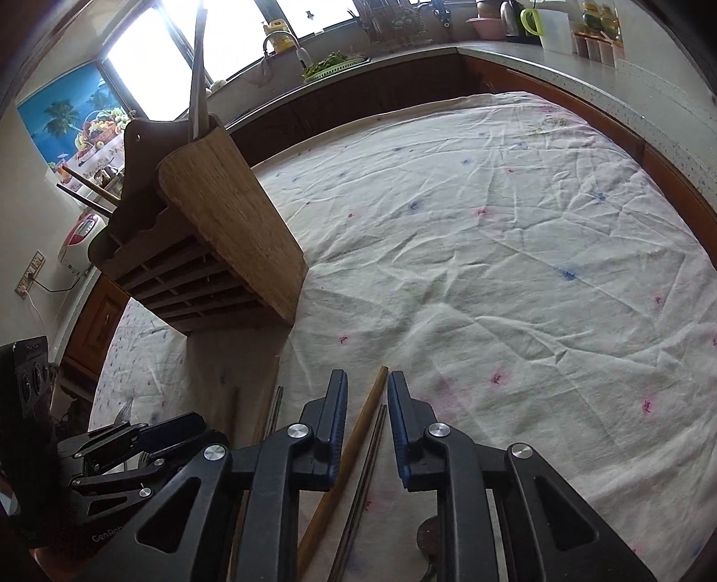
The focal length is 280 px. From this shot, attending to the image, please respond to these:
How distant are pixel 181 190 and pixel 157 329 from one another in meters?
0.25

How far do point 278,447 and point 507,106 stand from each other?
0.45 m

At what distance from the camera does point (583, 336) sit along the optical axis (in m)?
0.11

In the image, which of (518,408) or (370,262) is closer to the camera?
(518,408)

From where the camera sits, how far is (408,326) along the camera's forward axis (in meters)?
0.16

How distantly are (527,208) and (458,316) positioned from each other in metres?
0.11

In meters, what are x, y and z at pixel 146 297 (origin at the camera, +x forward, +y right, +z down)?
(0.179, -0.184, -0.008)

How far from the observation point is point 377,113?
36.74 inches

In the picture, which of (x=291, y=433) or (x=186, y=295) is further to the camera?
(x=186, y=295)

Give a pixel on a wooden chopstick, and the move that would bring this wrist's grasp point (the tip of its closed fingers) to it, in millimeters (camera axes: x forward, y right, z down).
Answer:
[359, 430], offset (5, -4, 28)

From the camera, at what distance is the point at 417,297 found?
16.7 centimetres

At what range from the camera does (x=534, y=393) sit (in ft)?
0.36

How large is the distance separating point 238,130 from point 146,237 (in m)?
1.21

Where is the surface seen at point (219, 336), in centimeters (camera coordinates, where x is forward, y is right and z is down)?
(21.3, -12.4, 2.6)

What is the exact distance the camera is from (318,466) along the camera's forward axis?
6.6 cm

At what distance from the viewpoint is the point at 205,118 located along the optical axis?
0.11 m

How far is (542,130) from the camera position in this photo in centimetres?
22.4

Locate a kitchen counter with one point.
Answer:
[583, 76]

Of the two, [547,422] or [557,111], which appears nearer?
[547,422]
